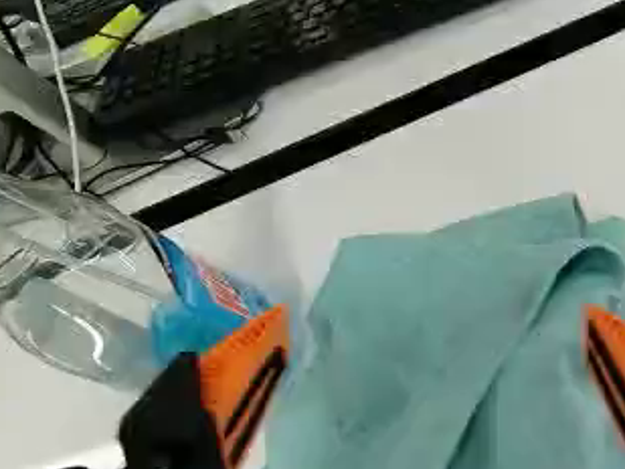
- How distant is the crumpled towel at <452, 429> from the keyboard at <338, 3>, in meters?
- Roughly 0.370m.
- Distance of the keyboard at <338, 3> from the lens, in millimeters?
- It's about 430mm away.
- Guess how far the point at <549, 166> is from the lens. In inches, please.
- It's about 11.9in away.
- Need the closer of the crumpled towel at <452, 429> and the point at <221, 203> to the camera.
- The nearer one is the crumpled towel at <452, 429>.
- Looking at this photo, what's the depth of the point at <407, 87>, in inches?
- Around 15.4in.
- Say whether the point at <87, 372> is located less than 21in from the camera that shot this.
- yes
